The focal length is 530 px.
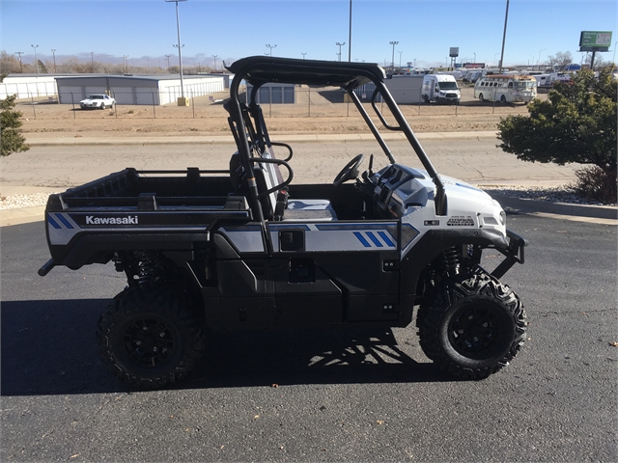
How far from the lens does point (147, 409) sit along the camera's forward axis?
3625mm

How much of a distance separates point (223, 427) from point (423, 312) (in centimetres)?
164

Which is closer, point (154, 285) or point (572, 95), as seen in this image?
point (154, 285)

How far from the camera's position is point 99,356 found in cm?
392

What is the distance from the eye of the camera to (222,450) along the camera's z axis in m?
3.17

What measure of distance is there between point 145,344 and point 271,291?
102 cm

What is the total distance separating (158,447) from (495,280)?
8.51 feet

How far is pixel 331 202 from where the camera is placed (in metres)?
5.27

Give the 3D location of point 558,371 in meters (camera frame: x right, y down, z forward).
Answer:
(1.93, 1.09, 4.07)

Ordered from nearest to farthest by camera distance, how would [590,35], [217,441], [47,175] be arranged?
1. [217,441]
2. [47,175]
3. [590,35]

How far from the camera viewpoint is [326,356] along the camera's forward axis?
4.38 meters

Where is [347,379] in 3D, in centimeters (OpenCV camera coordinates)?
(29, 113, 400)

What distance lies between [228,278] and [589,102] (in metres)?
8.65

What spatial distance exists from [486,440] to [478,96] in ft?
145

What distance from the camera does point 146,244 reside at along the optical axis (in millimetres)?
3590

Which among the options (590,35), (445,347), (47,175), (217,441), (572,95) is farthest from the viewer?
(590,35)

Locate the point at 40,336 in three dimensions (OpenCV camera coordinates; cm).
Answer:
(-244, 95, 478)

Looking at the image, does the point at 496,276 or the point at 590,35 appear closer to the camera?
the point at 496,276

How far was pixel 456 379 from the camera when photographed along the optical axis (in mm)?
3963

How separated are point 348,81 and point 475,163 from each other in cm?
1208

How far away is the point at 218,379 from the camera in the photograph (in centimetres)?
401

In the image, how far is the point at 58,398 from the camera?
3762 mm

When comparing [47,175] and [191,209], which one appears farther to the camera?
[47,175]
